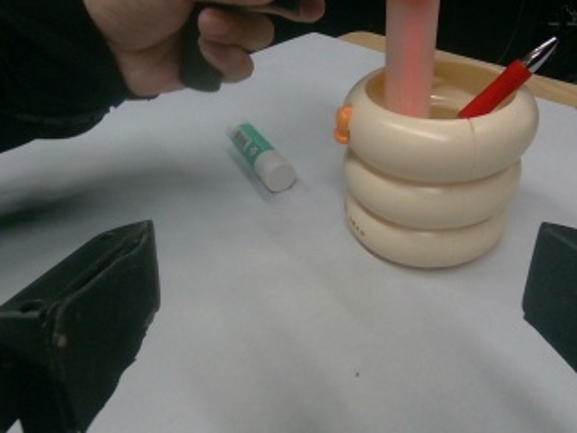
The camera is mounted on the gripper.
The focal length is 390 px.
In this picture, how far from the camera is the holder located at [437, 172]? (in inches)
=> 7.3
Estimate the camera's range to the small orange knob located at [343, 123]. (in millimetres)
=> 210
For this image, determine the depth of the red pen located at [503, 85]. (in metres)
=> 0.196
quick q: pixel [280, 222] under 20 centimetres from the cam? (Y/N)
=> N
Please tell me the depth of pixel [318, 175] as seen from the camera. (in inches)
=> 12.9
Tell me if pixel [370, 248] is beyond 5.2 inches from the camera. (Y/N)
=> Y
